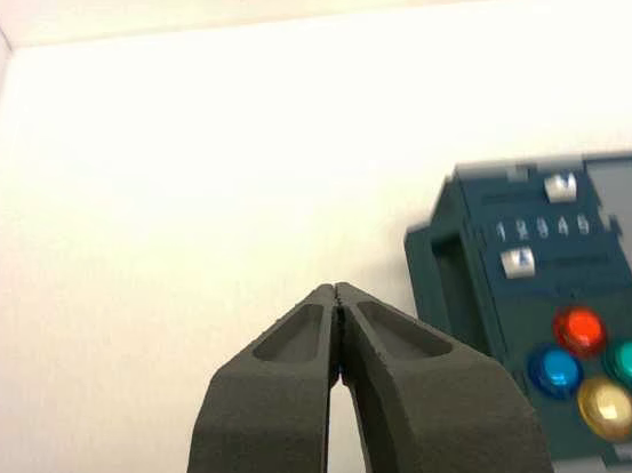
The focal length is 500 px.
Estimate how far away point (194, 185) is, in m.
0.49
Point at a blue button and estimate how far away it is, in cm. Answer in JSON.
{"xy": [554, 366], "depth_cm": 30.1}
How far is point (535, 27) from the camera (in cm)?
58.2
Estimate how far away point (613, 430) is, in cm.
28.5
